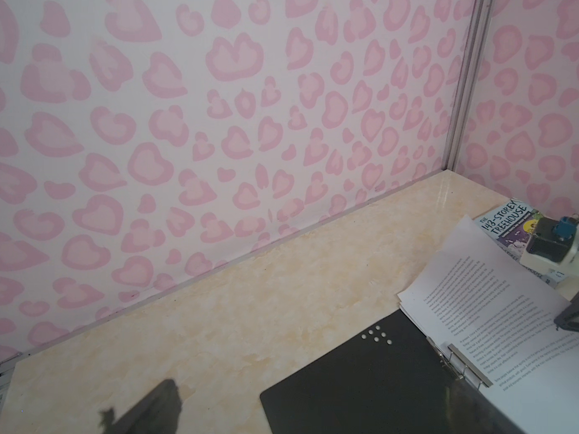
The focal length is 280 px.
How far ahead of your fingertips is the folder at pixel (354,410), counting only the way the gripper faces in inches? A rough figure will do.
approximately 7 inches
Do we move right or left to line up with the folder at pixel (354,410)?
right
